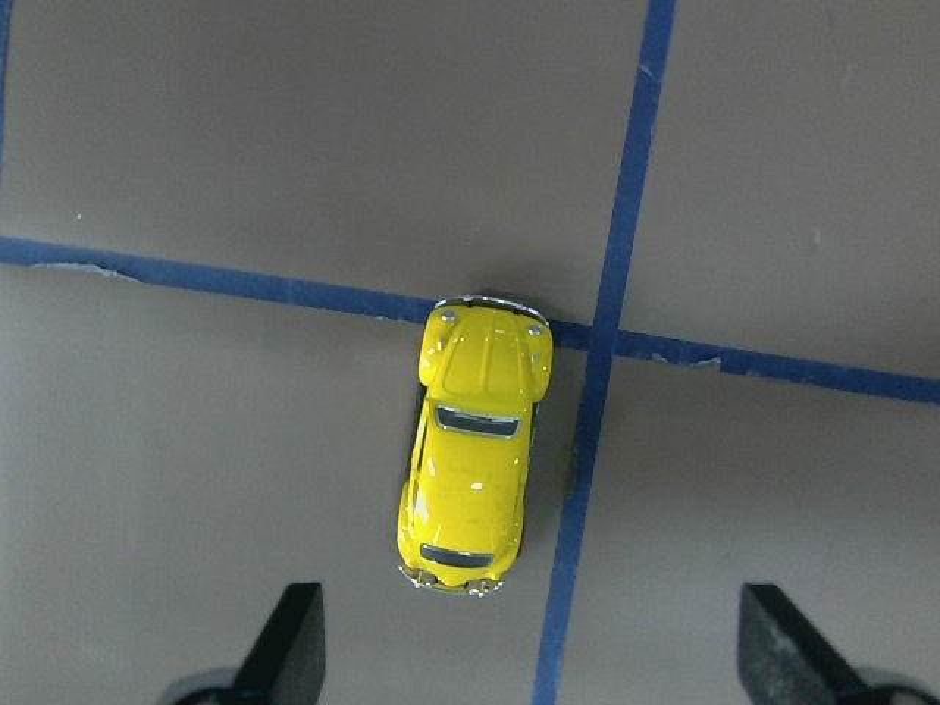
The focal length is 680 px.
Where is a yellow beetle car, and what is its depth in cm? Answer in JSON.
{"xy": [485, 366], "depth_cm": 23.1}
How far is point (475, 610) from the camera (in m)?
0.269
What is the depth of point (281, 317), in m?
0.252
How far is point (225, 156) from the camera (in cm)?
24.5
